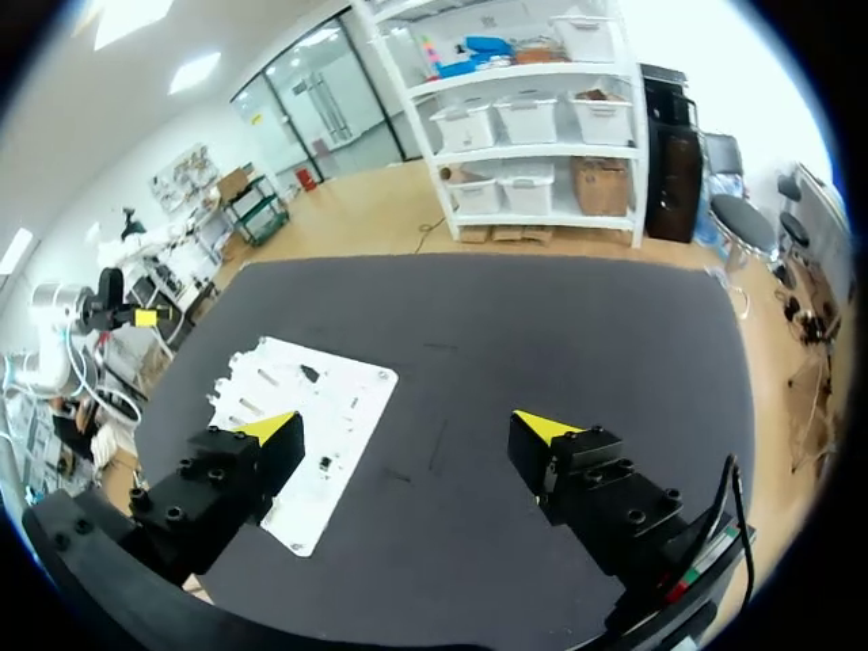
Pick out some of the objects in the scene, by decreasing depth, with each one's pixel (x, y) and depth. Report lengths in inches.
- red object: [305, 178], 124.1 in
- cardboard box: [232, 185], 95.9 in
- cardboard box: [471, 235], 62.3 in
- cardboard box: [501, 233], 59.1 in
- white plastic bin: [475, 190], 53.9 in
- white plastic bin: [528, 187], 48.1 in
- white plastic bin: [464, 126], 43.5 in
- cardboard box: [601, 186], 41.6 in
- white plastic bin: [528, 117], 37.8 in
- white plastic bin: [604, 122], 31.3 in
- white plastic board: [341, 402], 13.4 in

